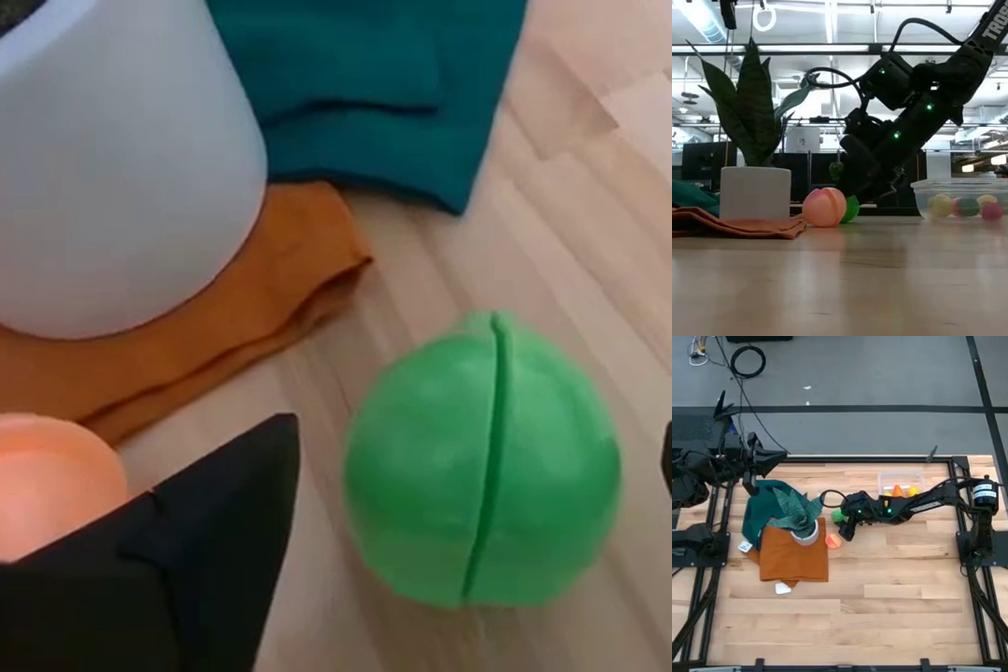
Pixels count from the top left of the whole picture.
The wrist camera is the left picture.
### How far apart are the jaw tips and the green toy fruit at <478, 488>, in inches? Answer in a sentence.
The green toy fruit at <478, 488> lies roughly 0.8 inches from the fingertips.

